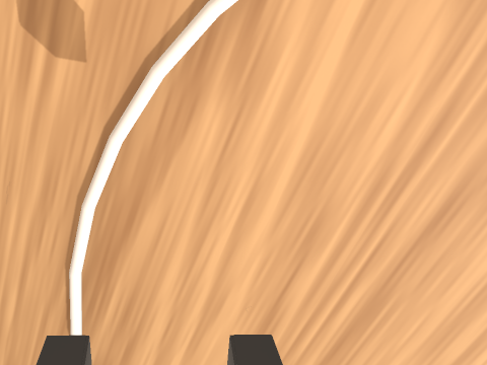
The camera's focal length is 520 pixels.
<question>can u tell if the spot at x=296, y=228 is left or right of gripper</question>
<answer>right</answer>
<question>How far ahead of your fingertips is the spot at x=197, y=186, counting only the way the gripper faces? No need to be exact.</question>
<answer>roughly 11 cm</answer>
<question>From the camera, how far is the spot at x=296, y=228? No need to be exact.</question>
<answer>roughly 23 cm</answer>
<question>how far ahead of the gripper tips is the spot at x=29, y=66 along its axis
No need to be exact.</question>
<answer>roughly 12 cm</answer>
<question>in gripper-cam coordinates, is the spot at x=29, y=66 an up move or a down move?</question>
<answer>up</answer>
<question>Verify: TCP axis passes within 3 cm of the spot at x=197, y=186. Write 1 for yes and 0 for no.</question>
<answer>1</answer>
<question>sideways offset the spot at x=29, y=66 vs gripper
No need to be exact.</question>
<answer>left 5 cm</answer>
